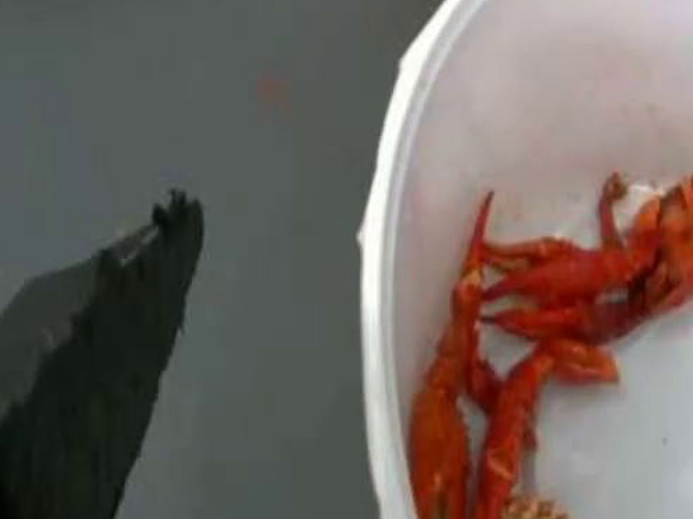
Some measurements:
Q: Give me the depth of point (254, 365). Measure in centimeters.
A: 23 centimeters
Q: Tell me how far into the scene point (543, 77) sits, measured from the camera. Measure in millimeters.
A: 218 millimeters
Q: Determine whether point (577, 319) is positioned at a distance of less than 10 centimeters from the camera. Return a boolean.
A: False
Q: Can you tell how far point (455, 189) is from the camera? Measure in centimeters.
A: 20 centimeters
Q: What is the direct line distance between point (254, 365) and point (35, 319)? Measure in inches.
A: 6 inches
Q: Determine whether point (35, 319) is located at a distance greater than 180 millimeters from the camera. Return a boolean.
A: False
